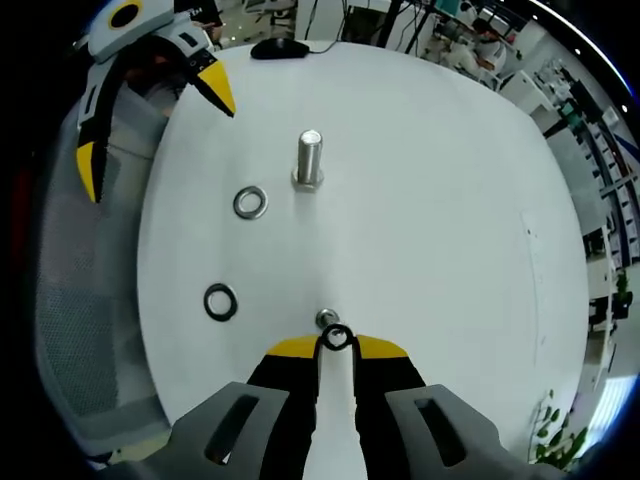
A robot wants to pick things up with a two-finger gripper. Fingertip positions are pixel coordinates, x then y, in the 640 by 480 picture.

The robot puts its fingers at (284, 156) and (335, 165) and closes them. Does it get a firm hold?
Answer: Yes

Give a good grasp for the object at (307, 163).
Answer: [[280, 151], [339, 171]]

